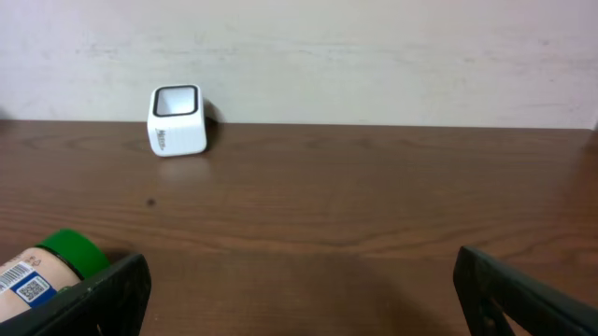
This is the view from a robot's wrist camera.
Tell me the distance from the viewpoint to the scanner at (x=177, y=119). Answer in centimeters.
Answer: 47.0
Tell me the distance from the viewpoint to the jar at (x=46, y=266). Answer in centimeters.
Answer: 22.3
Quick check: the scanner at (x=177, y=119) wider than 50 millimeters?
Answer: Yes.
